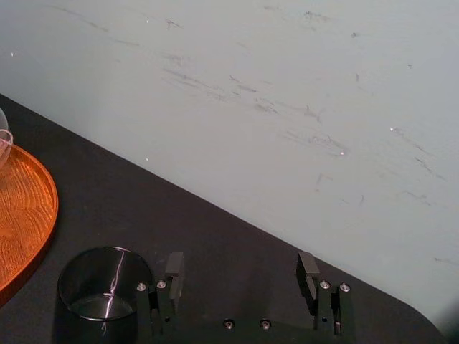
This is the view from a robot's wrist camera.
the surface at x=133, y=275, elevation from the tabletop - 0.037 metres
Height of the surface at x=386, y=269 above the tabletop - 0.030 metres
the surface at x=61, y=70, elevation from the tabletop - 0.092 metres
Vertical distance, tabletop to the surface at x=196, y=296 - 0.000 metres
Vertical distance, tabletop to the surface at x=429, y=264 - 0.067 metres
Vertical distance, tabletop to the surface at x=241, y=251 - 0.000 metres
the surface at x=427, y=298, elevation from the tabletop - 0.019 metres
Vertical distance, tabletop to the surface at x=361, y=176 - 0.137 metres
